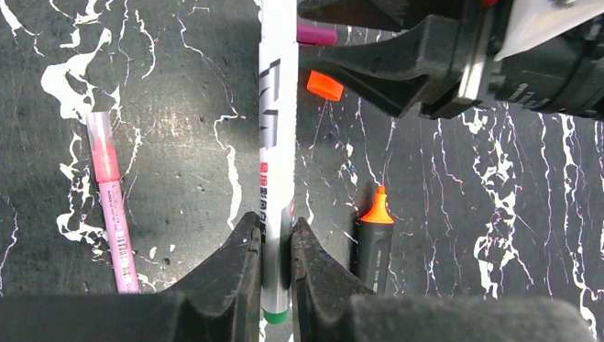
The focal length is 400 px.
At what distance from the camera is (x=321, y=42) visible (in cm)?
27.9

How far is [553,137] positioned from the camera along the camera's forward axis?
15.98 inches

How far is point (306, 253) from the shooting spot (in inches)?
4.08

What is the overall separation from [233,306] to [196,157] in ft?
0.62

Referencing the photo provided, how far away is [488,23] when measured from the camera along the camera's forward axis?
154 millimetres

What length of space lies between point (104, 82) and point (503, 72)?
208 millimetres

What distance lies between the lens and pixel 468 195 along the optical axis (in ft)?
1.16

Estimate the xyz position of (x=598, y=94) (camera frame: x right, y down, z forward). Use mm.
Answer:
(128, -33, 177)

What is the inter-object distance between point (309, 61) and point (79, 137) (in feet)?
0.45

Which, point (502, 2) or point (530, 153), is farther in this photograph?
point (530, 153)

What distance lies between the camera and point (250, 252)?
0.344 ft

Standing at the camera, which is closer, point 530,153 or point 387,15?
point 387,15

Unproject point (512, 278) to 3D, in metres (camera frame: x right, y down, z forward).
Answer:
(0.199, 0.101, 0.381)

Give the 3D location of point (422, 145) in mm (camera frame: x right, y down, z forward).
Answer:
(99, -21, 330)

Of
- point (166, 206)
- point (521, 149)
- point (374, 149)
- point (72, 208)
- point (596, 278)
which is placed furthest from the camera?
point (596, 278)

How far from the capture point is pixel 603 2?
0.390 feet

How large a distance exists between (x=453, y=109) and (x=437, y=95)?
2.6 centimetres

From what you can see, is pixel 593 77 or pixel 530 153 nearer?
pixel 593 77

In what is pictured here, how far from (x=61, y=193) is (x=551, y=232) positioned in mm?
431

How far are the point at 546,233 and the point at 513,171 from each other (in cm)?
8.0

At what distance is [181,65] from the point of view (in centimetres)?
24.2

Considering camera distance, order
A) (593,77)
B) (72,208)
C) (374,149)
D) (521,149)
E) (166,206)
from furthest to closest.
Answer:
(521,149) → (374,149) → (166,206) → (72,208) → (593,77)

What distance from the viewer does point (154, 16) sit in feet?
0.77
